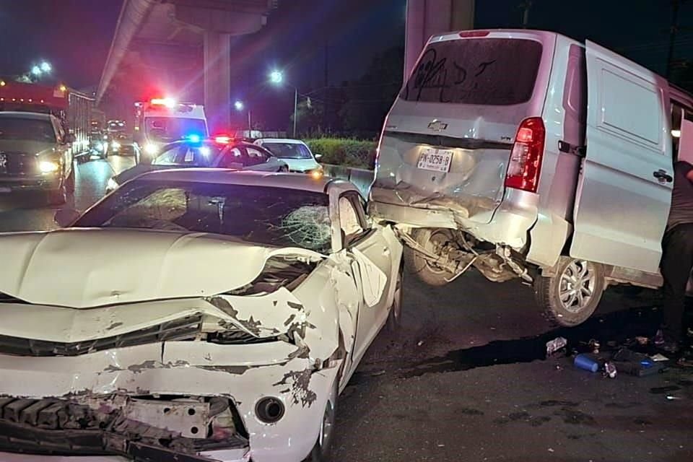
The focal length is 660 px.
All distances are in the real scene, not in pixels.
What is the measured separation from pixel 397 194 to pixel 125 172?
5303 millimetres

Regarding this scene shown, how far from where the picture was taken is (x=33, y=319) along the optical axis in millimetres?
3008

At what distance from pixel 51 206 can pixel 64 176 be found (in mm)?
827

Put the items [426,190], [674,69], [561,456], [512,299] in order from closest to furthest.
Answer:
[561,456]
[426,190]
[512,299]
[674,69]

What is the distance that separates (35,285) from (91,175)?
20.6m

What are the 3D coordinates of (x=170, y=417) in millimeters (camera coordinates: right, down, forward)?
(-763, 807, 2850)

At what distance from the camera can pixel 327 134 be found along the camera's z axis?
38.9 m

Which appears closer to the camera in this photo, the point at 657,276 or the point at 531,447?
the point at 531,447

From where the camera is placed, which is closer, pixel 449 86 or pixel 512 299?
pixel 449 86

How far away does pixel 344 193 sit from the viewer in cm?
492

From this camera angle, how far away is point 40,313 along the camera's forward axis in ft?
10.0

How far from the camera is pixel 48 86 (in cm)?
2388

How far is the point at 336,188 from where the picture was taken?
4820 mm

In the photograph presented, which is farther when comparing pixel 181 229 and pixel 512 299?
pixel 512 299

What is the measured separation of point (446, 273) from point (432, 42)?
222 centimetres

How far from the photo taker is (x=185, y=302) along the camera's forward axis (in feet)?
10.4

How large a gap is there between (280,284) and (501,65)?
295 centimetres

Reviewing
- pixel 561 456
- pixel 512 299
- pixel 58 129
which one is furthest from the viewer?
pixel 58 129

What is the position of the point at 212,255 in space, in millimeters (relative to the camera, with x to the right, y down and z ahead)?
(-674, 125, 3320)

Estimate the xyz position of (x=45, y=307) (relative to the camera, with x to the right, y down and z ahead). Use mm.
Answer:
(-1426, 360, 3119)

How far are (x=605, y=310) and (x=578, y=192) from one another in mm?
2106

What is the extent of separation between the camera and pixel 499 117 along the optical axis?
5133 millimetres

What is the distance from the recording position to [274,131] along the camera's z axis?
5934 centimetres
